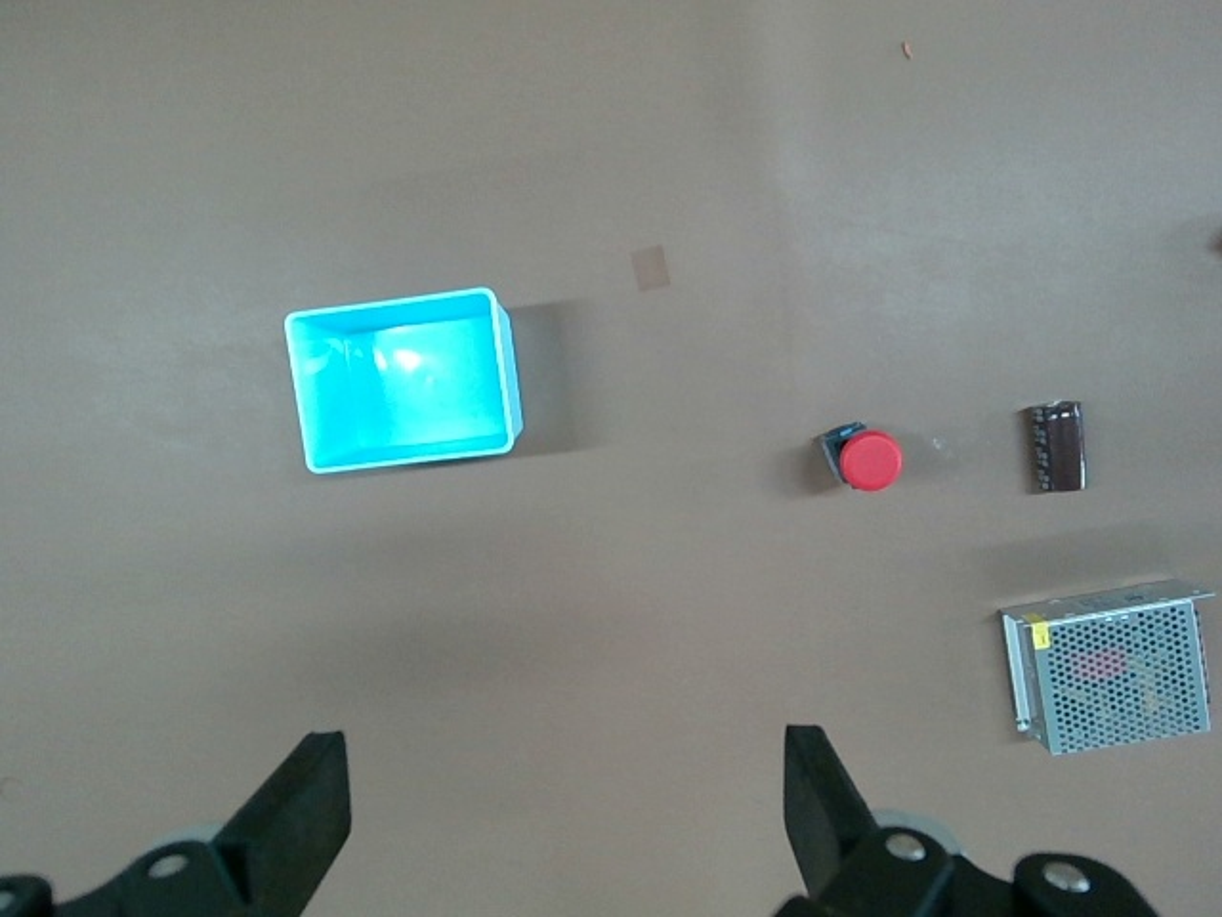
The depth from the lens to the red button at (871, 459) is 46.9 cm.
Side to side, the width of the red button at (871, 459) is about 3.8 cm.
